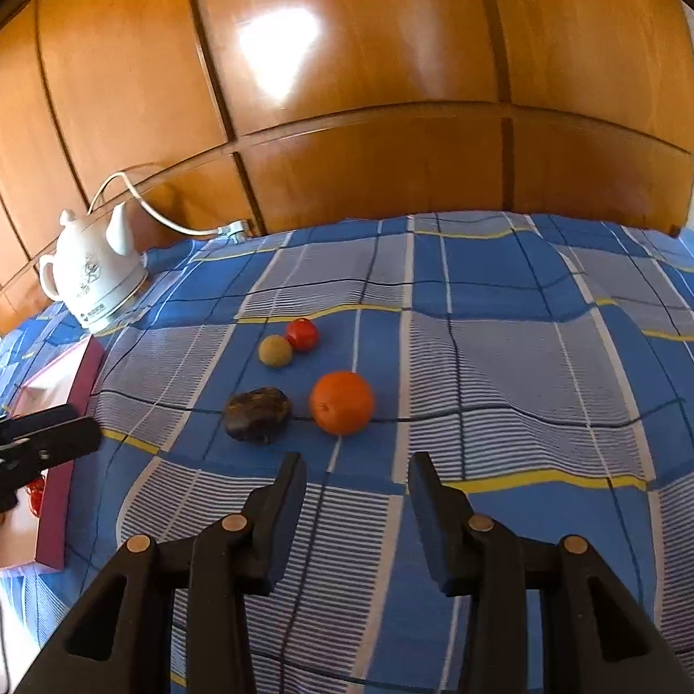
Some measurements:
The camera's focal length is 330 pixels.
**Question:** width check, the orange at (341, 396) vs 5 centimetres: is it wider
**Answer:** no

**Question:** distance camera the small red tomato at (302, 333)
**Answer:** 25.7 centimetres

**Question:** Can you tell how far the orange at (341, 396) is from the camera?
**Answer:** 18.8 centimetres

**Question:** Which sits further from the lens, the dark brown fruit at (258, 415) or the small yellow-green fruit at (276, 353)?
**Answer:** the small yellow-green fruit

